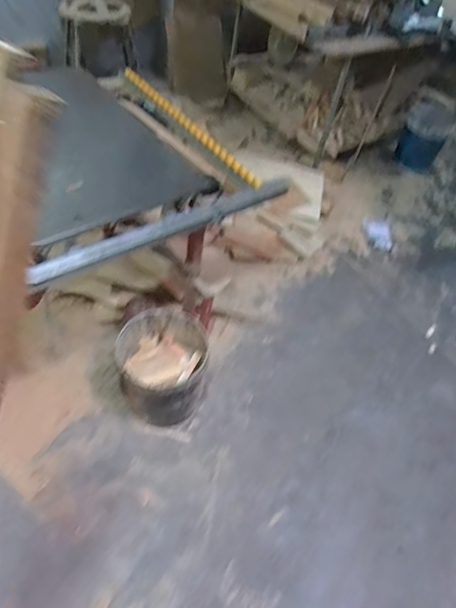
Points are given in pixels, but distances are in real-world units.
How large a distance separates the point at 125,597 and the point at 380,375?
1.124 metres

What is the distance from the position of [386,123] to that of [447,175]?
449 millimetres

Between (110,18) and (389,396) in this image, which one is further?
(110,18)

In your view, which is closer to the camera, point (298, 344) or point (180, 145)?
point (180, 145)

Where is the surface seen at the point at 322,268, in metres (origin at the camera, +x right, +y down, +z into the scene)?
(0.429, -0.163, 2.028)

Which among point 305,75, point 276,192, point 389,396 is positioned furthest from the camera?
point 305,75

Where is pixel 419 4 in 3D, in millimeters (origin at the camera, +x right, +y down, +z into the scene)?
(859, -1344, 2013)

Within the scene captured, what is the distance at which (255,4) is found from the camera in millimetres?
1915

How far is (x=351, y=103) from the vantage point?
7.477 feet

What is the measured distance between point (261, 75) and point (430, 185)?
3.569 ft

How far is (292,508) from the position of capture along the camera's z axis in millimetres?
1389

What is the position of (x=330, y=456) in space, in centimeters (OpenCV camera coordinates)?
(34.8, 51.6, 151.4)

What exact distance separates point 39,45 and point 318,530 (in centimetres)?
258.8

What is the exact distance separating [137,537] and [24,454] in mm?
436

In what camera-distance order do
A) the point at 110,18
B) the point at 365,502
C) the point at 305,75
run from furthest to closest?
the point at 305,75
the point at 110,18
the point at 365,502

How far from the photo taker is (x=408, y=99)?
2.403m

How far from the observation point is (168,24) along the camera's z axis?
2.444m

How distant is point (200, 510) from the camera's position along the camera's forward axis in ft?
4.463

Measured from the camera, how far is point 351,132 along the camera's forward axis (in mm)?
2290

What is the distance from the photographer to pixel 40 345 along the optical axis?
168.5 centimetres

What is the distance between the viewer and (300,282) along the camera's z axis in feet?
6.456

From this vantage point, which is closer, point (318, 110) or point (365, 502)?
point (365, 502)

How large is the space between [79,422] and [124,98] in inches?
42.89
